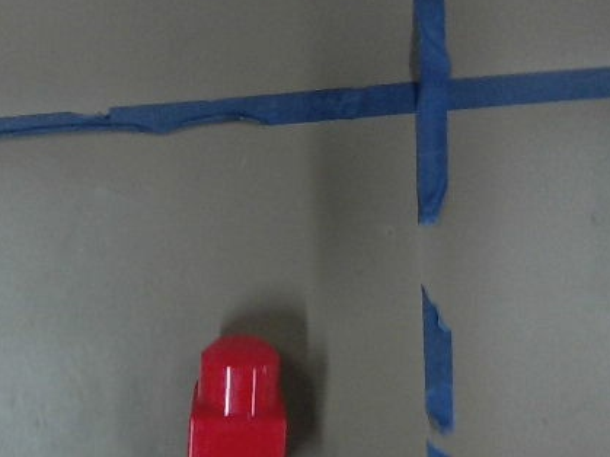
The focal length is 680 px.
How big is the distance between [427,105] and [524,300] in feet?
0.254

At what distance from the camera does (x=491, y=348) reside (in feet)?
0.813

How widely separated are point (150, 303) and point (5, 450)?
0.078 meters

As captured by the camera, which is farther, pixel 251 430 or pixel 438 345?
pixel 438 345

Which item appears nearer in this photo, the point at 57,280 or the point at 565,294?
the point at 57,280

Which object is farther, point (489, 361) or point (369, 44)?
point (489, 361)

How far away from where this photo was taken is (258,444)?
21.0 centimetres

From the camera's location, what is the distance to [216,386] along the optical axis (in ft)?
0.695

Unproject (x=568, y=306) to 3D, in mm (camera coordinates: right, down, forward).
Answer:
(93, 28, 248)

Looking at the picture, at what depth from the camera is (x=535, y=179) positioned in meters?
0.239

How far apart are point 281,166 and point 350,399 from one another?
8.8 centimetres

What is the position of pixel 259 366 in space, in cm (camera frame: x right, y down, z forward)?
(-1.4, 4.4, 21.4)

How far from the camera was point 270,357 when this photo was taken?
0.719 ft

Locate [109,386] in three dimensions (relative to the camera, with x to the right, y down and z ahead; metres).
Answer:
(-0.070, 0.056, 0.235)

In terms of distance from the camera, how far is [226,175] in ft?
0.747

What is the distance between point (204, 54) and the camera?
22.1 cm

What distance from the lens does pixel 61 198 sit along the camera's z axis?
0.223m

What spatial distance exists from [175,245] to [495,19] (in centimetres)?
12.8

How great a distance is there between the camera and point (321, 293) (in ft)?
0.780

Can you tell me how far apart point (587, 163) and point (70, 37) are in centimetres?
17.7

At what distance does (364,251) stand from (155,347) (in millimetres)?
81
